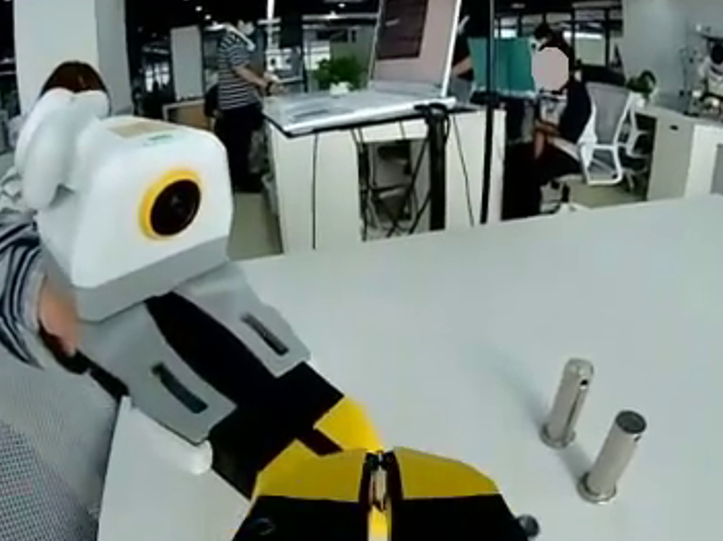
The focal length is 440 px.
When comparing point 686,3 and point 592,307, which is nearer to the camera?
point 592,307

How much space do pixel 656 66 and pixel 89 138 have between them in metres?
5.735

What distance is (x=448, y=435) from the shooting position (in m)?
0.287

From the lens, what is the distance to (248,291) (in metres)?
0.190

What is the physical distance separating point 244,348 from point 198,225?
0.169 feet

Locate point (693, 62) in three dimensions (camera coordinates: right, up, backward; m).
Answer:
(3.781, 2.327, -3.476)

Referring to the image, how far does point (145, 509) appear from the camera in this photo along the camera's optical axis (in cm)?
22.8

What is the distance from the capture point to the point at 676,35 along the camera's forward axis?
11.757ft

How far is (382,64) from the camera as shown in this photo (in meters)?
0.809

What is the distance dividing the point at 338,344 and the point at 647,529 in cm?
29.5

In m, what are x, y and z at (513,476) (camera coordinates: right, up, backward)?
(0.098, -0.133, -0.248)

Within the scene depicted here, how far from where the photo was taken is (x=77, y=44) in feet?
8.460

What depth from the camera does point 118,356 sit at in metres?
0.140

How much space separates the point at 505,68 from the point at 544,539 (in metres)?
1.745

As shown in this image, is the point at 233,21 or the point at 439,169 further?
the point at 233,21

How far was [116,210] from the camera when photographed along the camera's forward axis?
0.125 m

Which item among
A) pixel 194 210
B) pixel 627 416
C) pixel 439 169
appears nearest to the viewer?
pixel 194 210
